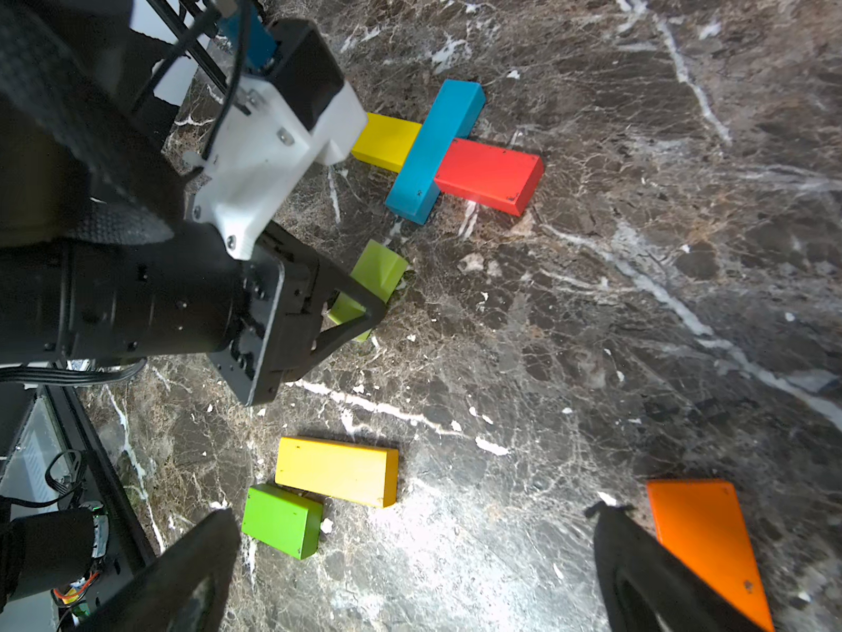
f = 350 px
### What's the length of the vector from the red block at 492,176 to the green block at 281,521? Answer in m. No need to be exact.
around 0.25 metres

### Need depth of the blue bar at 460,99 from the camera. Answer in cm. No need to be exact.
around 23 centimetres

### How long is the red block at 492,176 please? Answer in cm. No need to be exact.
around 6 centimetres

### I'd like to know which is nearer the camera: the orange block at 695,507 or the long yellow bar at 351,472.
the orange block

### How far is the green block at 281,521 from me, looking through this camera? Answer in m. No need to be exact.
around 0.24 metres

